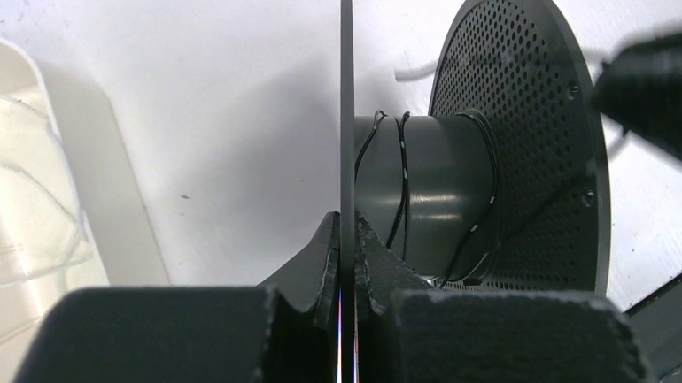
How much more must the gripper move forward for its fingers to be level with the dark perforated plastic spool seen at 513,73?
~0.046 m
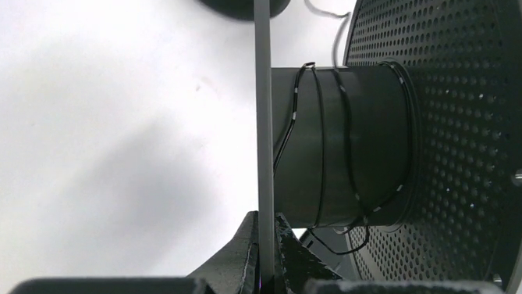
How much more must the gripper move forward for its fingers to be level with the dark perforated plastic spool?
~0.033 m
